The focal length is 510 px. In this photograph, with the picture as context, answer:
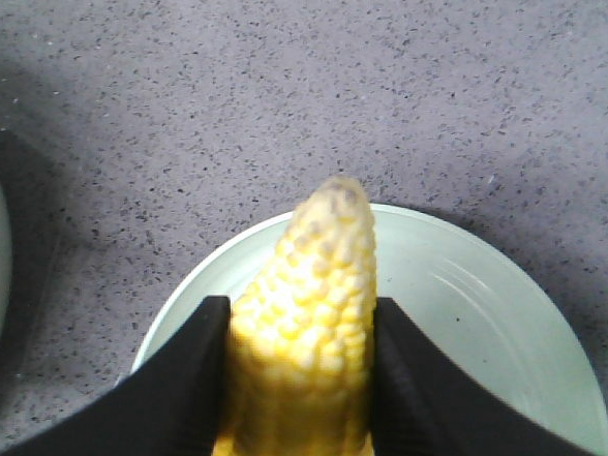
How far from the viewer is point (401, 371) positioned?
9.0cm

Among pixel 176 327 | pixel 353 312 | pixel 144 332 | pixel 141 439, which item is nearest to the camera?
pixel 141 439

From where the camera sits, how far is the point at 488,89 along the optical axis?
269mm

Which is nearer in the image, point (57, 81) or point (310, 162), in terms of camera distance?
point (310, 162)

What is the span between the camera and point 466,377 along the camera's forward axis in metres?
0.086

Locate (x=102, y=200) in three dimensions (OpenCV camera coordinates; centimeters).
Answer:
(-10.9, -1.5, 27.7)

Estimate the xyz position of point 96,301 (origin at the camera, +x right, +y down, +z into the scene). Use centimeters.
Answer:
(-10.6, 3.8, 26.5)

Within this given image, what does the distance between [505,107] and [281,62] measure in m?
0.122

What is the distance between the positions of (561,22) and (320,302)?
10.04 inches

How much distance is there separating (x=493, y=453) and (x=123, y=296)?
0.762 ft

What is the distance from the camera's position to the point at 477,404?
7.6 centimetres

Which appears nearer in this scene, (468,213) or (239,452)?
(239,452)

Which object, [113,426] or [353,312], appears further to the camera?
[353,312]

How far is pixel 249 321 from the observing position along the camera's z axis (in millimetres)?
103

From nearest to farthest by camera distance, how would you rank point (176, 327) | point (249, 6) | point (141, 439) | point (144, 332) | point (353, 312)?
point (141, 439) < point (353, 312) < point (176, 327) < point (144, 332) < point (249, 6)

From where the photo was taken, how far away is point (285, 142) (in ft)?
0.897

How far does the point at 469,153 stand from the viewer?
26.1 cm

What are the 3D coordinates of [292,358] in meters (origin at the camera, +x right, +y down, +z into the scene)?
(-0.002, 0.025, 0.098)

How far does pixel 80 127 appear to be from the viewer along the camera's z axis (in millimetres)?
288

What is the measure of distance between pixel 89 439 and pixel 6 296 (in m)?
0.234

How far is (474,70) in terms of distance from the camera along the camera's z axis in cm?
27.2

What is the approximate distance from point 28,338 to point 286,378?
0.217 m
